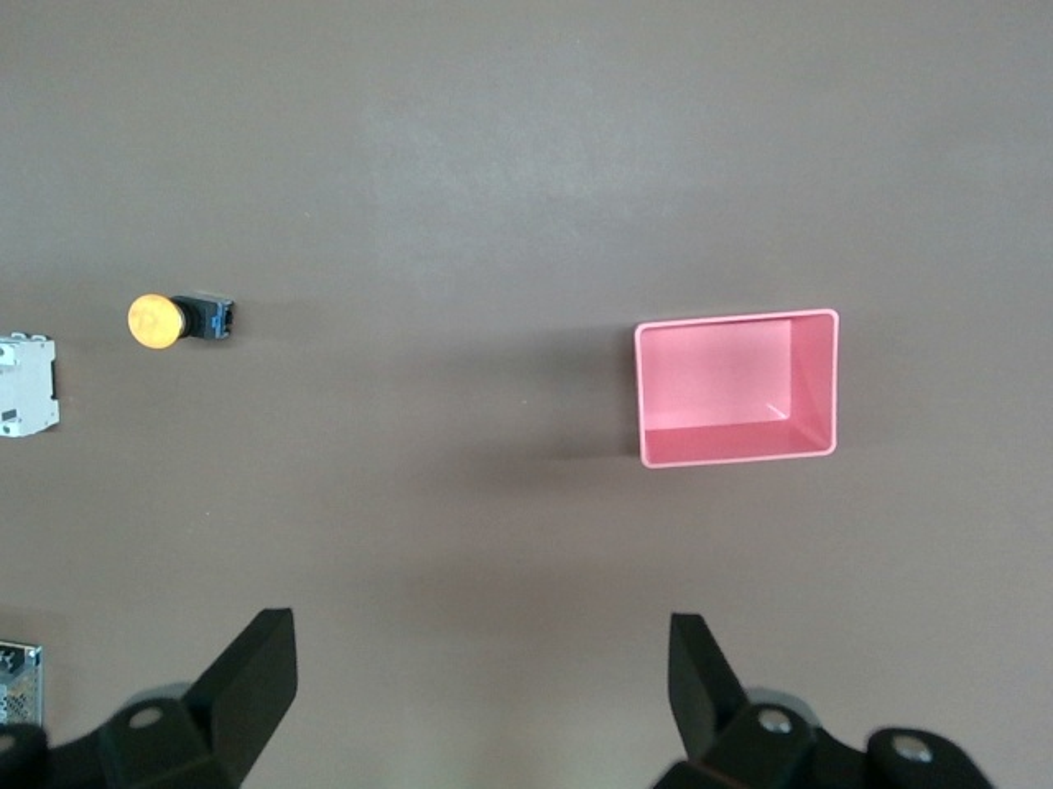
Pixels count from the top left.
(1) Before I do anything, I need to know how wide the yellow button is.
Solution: 40 mm
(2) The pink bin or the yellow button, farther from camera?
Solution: the pink bin
